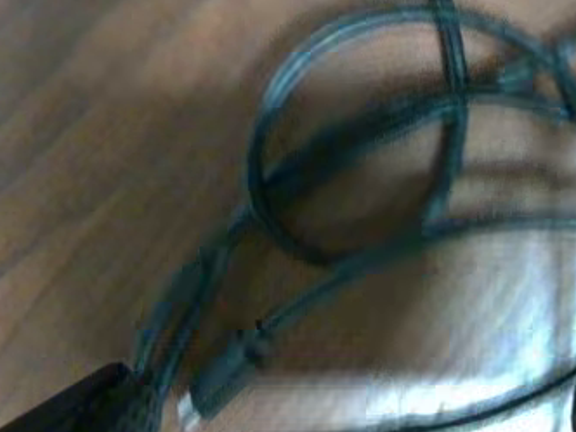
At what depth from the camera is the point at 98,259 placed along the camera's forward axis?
0.157 metres

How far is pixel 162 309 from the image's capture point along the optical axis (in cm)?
15.3

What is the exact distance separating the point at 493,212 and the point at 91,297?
0.107 meters

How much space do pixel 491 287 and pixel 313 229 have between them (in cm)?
4.8

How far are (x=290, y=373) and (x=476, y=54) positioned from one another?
9.5 cm

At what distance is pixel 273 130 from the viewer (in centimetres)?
14.7

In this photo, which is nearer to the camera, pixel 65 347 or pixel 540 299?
pixel 540 299

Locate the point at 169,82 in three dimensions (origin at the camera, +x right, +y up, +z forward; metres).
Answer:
(-0.030, 0.035, 0.152)

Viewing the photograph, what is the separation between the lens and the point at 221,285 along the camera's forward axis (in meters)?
0.150

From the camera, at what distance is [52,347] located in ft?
0.523

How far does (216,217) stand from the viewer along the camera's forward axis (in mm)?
151

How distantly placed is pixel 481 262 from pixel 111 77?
0.354 ft

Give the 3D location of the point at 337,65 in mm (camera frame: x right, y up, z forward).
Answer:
(13, 39, 144)

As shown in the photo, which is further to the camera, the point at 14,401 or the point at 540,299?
the point at 14,401

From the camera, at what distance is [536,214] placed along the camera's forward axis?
0.445ft

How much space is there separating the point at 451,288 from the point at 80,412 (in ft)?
0.296

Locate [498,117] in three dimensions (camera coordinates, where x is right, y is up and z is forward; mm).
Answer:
(54, 25, 137)

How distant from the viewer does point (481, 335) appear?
5.46 inches

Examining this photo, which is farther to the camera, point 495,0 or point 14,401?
point 14,401

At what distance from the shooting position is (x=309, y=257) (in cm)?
14.6

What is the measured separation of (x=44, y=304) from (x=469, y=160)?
0.386 feet
